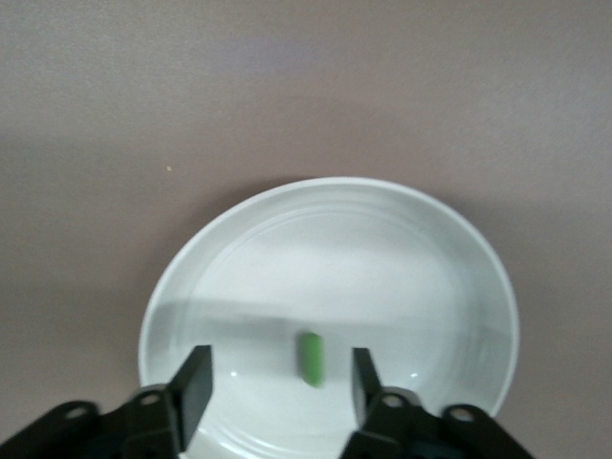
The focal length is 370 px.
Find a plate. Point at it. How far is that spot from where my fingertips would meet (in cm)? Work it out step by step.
Where the fingertips would meet: pixel (284, 365), depth ≈ 16.4 cm
Plate: pixel (358, 262), depth ≈ 20.1 cm
Ahead = object depth - fingertip depth = 20.1 - 16.4 = 3.7 cm
Right of the fingertips ≈ 3.8 cm
Down from the fingertips ≈ -4.3 cm
Total distance = √(ahead² + right² + down²) = √(3.7² + 3.8² + (-4.3)²) = 6.8 cm
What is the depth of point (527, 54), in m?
0.186
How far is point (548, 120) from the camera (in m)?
0.195
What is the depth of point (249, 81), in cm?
18.1
